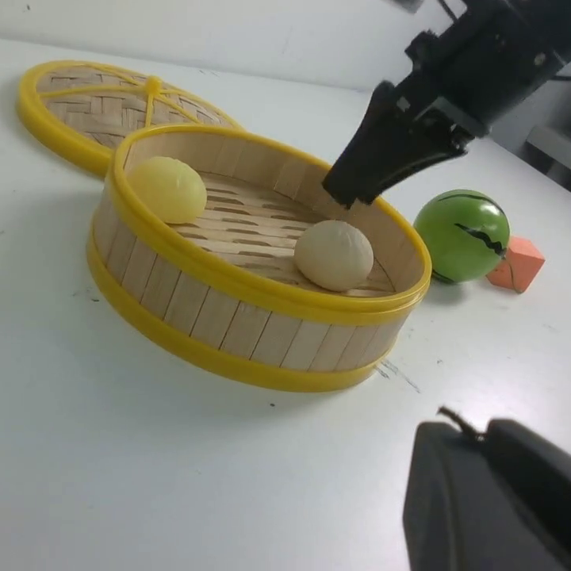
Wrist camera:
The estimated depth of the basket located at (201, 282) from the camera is 0.392 meters.
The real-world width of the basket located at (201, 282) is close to 0.197 meters.
